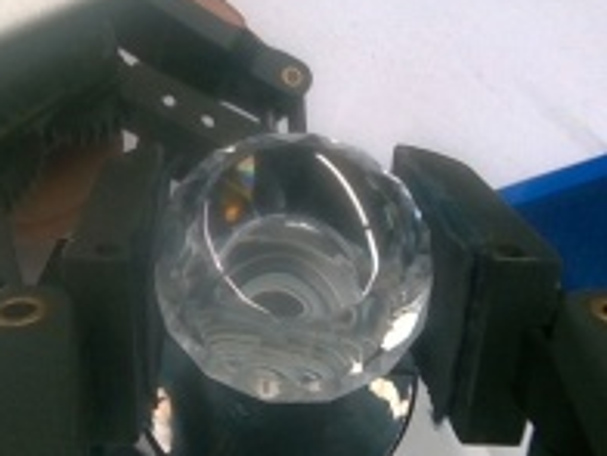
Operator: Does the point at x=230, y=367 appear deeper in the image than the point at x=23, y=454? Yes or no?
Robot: yes
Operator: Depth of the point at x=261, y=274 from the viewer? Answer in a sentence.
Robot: In this image, the depth of the point at x=261, y=274 is roughly 8.7 centimeters.
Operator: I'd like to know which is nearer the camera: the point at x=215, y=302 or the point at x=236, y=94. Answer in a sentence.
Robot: Looking at the point at x=215, y=302 and the point at x=236, y=94, the camera sits closer to the point at x=215, y=302.
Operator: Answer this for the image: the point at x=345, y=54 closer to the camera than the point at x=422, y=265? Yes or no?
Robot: no
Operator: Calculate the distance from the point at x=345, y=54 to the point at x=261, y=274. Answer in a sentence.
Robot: distance from the point at x=345, y=54 to the point at x=261, y=274 is roughly 28.2 centimeters
